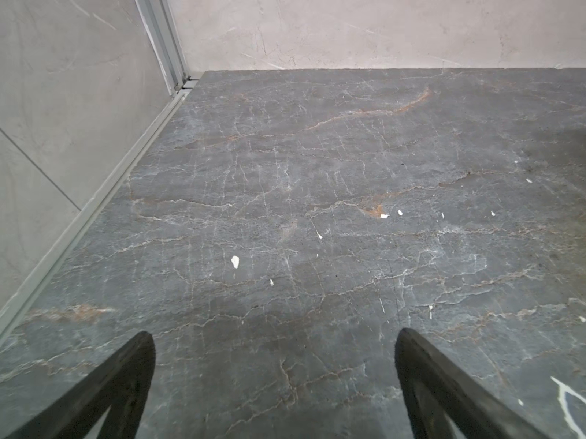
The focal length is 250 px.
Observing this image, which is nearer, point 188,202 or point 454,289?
point 454,289

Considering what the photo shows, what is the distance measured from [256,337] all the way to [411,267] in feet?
0.394

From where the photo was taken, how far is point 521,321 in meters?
0.165

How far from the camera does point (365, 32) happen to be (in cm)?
36.2

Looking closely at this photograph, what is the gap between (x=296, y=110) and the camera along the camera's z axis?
321 mm

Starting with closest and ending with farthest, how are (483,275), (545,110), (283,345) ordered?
1. (283,345)
2. (483,275)
3. (545,110)

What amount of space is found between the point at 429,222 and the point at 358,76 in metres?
0.262

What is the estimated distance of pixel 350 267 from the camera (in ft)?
0.618

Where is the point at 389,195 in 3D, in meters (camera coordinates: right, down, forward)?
(0.086, -0.021, 0.228)

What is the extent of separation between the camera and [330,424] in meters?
0.136

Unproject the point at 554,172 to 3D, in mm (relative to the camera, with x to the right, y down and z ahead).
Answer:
(234, -40, 238)

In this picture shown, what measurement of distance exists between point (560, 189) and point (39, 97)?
50.3cm

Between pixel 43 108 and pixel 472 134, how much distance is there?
46.0cm

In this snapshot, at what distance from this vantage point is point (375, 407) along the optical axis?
0.461 ft

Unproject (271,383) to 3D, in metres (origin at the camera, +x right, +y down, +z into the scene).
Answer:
(-0.013, 0.090, 0.147)

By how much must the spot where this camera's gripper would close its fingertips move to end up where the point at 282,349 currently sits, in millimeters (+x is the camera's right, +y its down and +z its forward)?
(1, 28, 62)

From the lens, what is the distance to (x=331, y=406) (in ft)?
0.461

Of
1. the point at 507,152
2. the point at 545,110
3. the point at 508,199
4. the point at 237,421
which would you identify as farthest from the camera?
the point at 545,110

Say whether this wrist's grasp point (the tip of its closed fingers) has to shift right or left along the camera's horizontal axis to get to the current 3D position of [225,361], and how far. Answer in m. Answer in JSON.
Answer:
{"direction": "left", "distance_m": 0.035}

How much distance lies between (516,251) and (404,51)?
12.22 inches

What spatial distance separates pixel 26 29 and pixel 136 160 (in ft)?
0.481

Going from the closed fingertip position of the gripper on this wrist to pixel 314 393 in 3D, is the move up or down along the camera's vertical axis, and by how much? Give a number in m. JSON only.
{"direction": "down", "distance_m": 0.044}

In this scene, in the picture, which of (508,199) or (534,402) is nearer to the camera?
(534,402)

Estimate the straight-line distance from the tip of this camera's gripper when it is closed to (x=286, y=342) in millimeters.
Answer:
69

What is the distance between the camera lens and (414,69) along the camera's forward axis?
0.377 m

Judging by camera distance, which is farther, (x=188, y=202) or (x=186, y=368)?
(x=188, y=202)

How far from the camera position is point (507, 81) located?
34.1 cm
